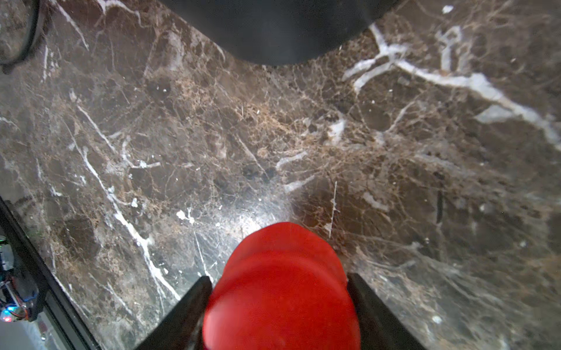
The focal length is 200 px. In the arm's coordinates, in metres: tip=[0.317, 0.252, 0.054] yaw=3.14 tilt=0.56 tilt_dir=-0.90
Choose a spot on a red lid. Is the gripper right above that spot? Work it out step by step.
Red lid: at (282, 303)
Where the gripper would land: (280, 285)
Gap right in the picture ≈ 0.010 m
Gap up in the picture ≈ 0.011 m, after correcting for the viewing angle (in raw pixels, the point is below the landing spot)
Picture right, in the arm's axes = (cos(yaw), sin(yaw)) = (cos(3.14), sin(3.14)) = (-1.000, 0.002)
Picture up, in the arm's axes = (-sin(yaw), cos(yaw)) = (-0.002, -1.000)
Move = gap right * picture right + gap up * picture up = 0.010 * (-1.000, 0.002) + 0.011 * (-0.002, -1.000) = (-0.010, -0.011) m
Target = tip + move = (0.317, 0.252) + (-0.010, -0.011) = (0.307, 0.241) m
Length of the move = sqrt((-0.010)^2 + (-0.011)^2) = 0.015 m
Lined up (within 0.02 m)? 0.015 < 0.02, so yes
